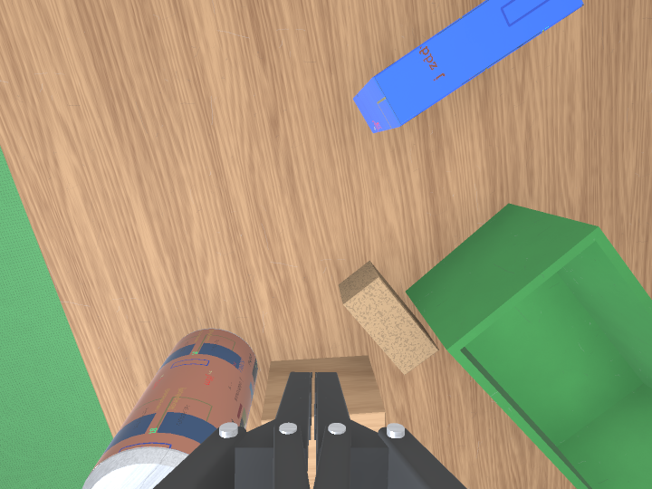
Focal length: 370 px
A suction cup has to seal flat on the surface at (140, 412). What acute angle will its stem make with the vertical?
89°

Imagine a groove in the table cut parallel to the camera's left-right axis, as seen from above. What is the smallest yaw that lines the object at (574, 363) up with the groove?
47°

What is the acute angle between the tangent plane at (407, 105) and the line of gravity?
90°

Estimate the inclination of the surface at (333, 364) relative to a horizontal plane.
90°

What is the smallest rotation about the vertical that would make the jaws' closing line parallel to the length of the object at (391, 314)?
50°

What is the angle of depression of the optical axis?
76°

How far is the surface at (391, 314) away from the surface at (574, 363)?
6.7 in

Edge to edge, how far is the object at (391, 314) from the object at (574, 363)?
0.2 in

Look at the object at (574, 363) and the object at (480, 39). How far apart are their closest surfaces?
3.7 in

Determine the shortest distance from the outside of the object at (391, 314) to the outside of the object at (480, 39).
3.5 in

